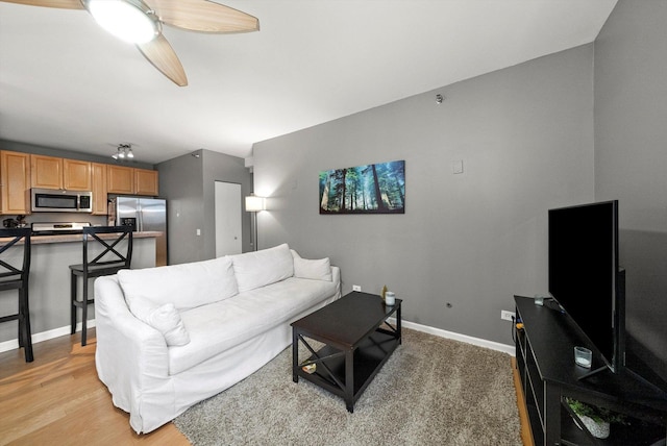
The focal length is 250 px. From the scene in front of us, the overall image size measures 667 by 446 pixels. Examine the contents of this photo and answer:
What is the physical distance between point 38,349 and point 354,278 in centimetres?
319

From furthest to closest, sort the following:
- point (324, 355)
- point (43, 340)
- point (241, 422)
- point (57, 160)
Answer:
point (57, 160)
point (43, 340)
point (324, 355)
point (241, 422)

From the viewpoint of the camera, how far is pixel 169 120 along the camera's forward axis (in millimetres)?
3221

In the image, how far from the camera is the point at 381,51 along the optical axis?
196 centimetres

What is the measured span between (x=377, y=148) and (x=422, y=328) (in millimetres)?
2079

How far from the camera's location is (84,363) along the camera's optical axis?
2.12 meters

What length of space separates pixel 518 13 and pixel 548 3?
15 cm

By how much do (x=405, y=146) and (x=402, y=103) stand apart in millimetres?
478

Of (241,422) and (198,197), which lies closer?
(241,422)

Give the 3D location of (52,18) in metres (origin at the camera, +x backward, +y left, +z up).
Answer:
(-1.58, 1.81, 1.32)

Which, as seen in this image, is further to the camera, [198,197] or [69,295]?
[198,197]

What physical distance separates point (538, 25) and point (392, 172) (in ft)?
5.04

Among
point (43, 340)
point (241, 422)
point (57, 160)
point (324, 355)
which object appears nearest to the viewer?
point (241, 422)

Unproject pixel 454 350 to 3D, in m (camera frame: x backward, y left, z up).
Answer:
(-2.24, -1.11, -1.16)

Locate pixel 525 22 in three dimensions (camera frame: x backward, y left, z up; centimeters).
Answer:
(-169, -132, 138)

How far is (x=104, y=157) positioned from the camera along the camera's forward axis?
4.94m

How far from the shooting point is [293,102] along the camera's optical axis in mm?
2785

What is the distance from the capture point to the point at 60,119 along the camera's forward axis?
313 centimetres

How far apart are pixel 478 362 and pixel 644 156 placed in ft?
5.72

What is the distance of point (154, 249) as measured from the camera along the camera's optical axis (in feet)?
10.8

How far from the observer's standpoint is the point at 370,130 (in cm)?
295

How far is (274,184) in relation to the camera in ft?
12.8

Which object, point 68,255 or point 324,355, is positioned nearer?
point 324,355
